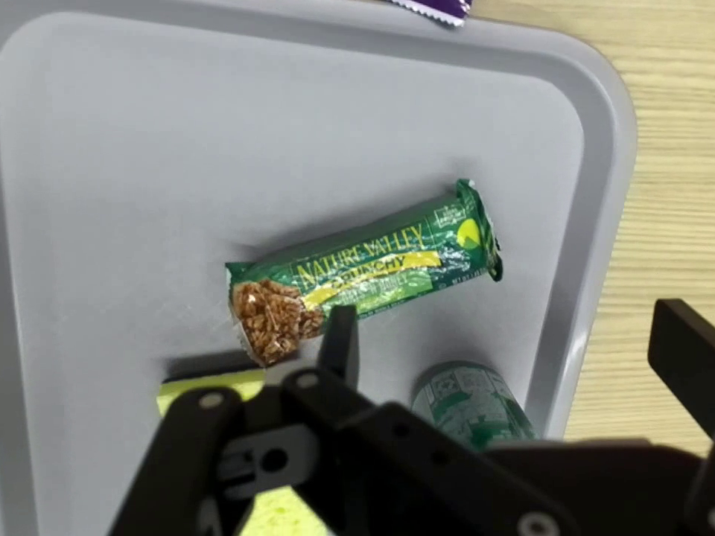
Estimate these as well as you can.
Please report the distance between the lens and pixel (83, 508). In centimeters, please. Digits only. 31.6
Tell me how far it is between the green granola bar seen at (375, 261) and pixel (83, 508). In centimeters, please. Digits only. 22.0
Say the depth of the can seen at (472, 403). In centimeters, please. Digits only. 25.5
